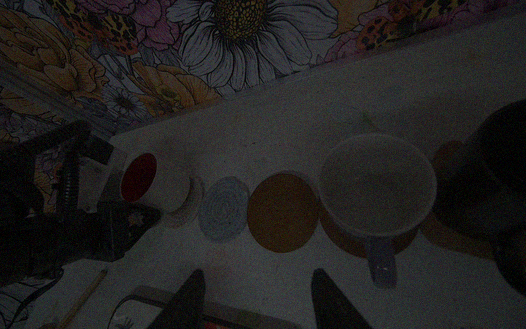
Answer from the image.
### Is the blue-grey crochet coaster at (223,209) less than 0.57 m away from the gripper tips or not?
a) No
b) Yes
b

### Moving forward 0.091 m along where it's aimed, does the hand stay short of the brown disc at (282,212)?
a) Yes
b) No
a

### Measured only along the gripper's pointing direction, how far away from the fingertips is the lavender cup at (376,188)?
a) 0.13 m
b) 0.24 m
a

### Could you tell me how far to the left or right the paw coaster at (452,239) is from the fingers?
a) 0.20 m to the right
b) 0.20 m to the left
a

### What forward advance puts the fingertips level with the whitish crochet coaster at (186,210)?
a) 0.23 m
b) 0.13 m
a

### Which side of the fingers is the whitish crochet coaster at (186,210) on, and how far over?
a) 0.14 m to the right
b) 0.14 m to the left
b

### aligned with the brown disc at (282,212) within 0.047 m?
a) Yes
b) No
b

